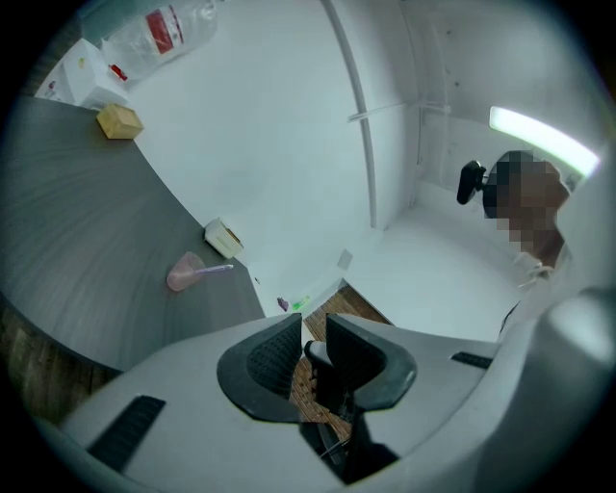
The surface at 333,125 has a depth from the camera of 79.7 cm.
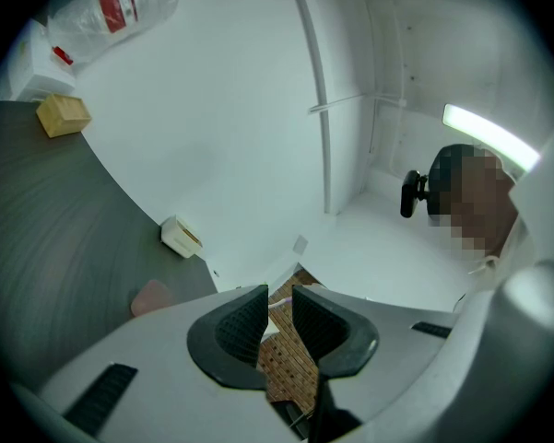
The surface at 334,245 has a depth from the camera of 163.4 cm.
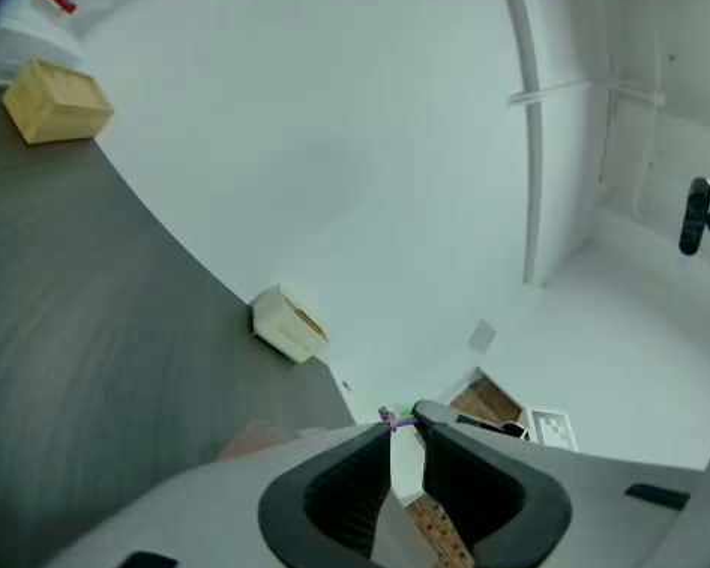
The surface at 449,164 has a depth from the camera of 70.0 cm.
